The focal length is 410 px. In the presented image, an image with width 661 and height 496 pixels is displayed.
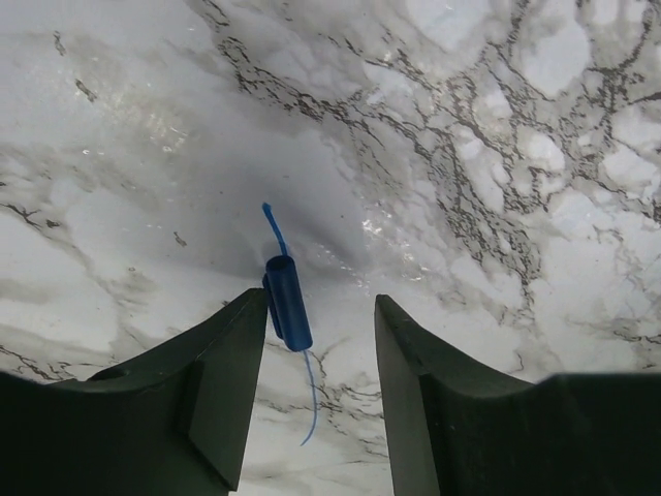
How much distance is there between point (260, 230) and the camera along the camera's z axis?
147 mm

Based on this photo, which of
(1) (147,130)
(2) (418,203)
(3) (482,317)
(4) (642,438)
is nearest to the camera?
(4) (642,438)

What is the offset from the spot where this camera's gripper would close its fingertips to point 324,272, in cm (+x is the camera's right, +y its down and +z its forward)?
(0.3, -1.1, 1.3)

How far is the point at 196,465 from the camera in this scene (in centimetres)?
7.9

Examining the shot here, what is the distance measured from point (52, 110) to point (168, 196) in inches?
1.56

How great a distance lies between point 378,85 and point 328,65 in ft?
0.055

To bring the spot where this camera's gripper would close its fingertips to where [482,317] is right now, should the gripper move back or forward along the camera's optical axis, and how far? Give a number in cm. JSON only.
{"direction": "forward", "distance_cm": 4.0}

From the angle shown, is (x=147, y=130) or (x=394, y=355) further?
(x=147, y=130)

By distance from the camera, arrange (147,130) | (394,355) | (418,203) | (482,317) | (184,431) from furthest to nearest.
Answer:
(482,317)
(418,203)
(147,130)
(394,355)
(184,431)

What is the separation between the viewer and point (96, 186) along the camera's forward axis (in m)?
0.130

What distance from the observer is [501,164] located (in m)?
0.147

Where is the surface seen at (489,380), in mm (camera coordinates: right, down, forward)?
(28, 23, 73)

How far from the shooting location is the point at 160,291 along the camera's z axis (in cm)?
15.6

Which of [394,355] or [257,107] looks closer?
[394,355]

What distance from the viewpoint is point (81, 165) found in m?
0.126

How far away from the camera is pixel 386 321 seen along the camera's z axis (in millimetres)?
115

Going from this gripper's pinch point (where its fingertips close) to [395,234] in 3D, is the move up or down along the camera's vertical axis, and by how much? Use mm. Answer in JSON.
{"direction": "up", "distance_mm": 26}

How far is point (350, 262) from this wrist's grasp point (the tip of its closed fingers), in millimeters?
23

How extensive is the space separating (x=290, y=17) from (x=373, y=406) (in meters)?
0.183

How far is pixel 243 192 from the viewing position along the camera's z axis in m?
0.138

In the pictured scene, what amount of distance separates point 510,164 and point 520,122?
1.5cm

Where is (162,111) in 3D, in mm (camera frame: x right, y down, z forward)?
(-51, -43, 121)

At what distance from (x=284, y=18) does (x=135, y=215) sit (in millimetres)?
79

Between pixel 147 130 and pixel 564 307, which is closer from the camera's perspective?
pixel 147 130

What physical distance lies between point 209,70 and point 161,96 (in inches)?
0.64

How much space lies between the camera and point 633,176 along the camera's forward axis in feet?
0.518

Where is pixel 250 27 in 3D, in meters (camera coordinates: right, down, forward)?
(-0.023, -0.063, 0.112)
